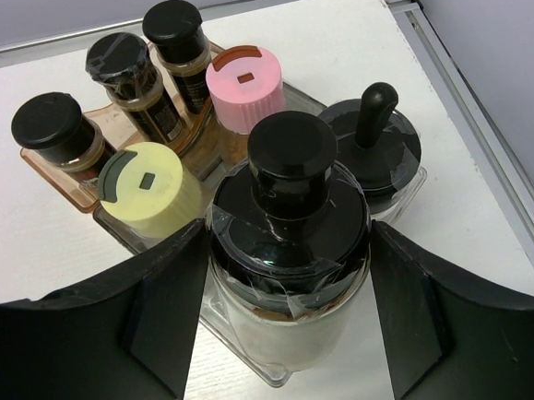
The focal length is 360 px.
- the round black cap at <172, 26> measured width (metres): 0.036
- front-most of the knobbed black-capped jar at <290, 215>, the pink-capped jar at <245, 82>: knobbed black-capped jar
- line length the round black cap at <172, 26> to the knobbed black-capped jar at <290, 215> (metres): 0.189
